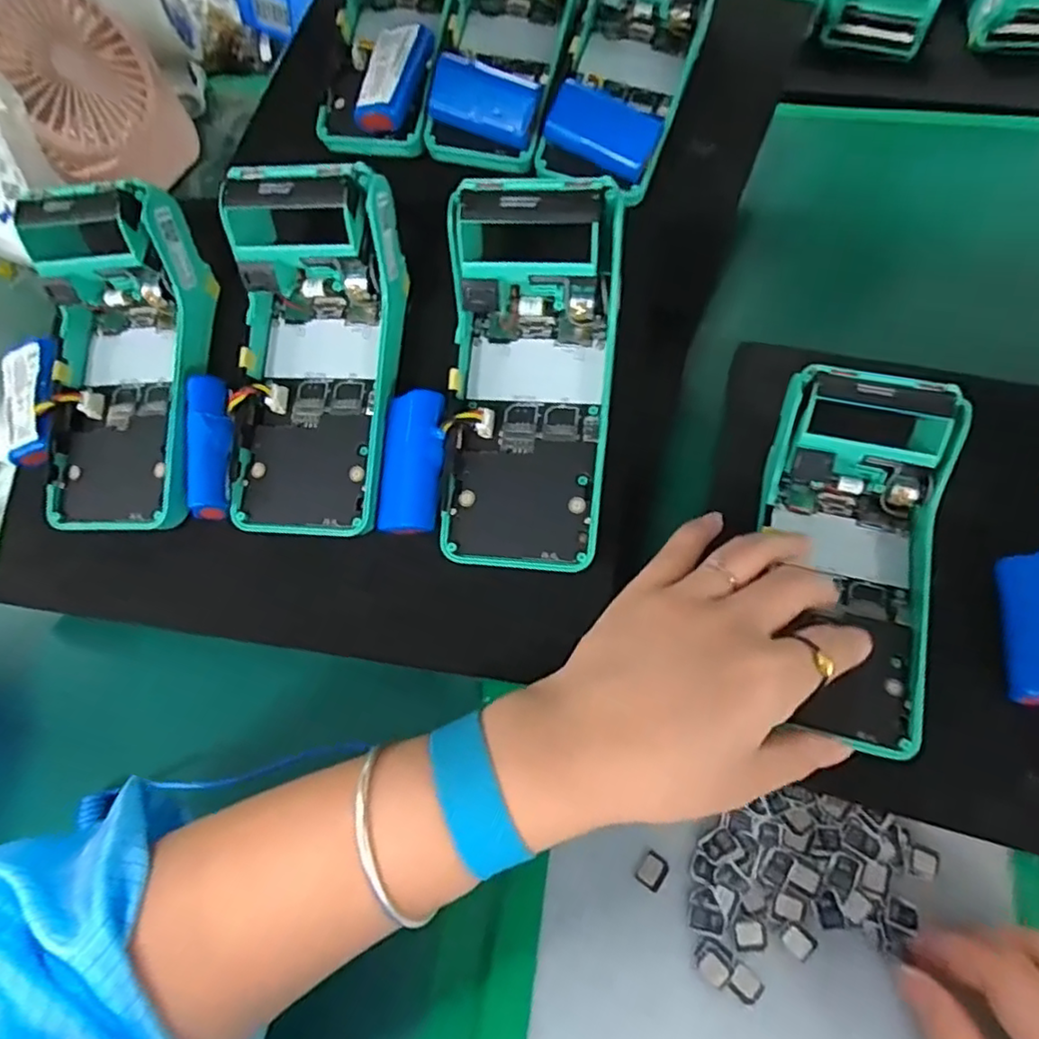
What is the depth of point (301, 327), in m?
0.29
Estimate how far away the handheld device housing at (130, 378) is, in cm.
33.2
